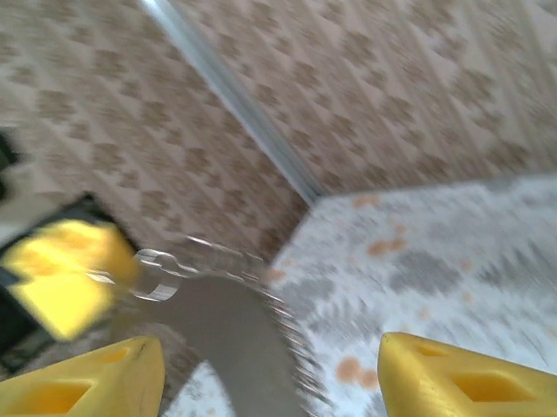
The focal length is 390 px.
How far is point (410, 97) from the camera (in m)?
0.670
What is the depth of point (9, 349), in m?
0.211
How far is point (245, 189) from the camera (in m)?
0.967
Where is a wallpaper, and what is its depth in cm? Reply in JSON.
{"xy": [57, 58], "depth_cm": 75.2}
